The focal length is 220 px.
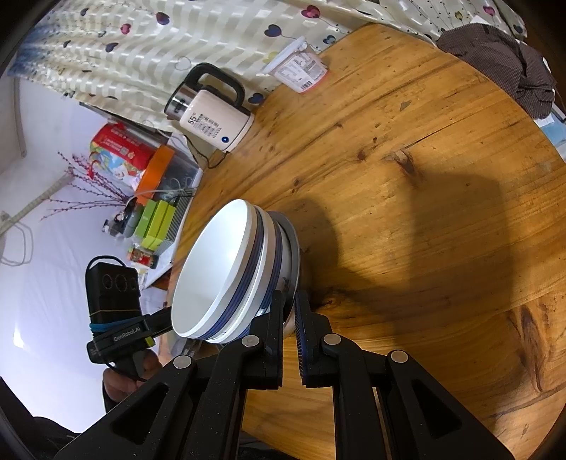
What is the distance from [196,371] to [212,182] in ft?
1.903

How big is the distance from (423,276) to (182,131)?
795 millimetres

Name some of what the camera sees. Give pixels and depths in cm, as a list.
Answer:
- kettle (212, 117): 48.1 cm

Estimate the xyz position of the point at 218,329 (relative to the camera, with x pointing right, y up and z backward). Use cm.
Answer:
(-3.8, -5.3, -11.8)

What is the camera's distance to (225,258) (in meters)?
0.182

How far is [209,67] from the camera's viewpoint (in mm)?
400

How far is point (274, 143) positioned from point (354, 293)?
0.304 metres

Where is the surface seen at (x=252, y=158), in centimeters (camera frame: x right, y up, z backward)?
(-6.0, 16.1, -40.8)

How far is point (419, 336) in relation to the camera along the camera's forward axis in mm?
100

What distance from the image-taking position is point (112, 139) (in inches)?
24.70

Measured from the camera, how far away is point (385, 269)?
0.135 metres

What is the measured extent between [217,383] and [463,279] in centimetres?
13.1

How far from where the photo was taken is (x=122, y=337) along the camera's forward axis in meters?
0.146

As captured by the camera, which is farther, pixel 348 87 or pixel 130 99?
pixel 130 99

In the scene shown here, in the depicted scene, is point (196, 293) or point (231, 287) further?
point (196, 293)

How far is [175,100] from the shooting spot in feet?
1.429

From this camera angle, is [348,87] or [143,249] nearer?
[348,87]

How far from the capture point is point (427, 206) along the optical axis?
0.124m
